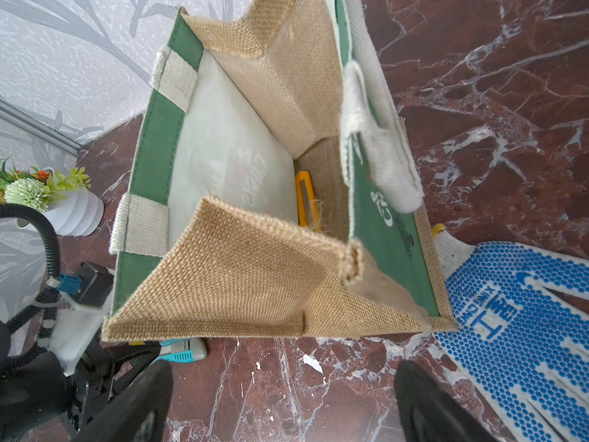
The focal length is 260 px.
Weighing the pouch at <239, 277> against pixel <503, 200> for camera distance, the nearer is the pouch at <239, 277>.
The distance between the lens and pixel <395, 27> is 419 millimeters.
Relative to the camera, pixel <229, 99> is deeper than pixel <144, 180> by 81 millimeters.
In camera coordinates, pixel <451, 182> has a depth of 315 millimeters.
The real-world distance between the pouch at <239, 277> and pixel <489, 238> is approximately 263 millimeters.
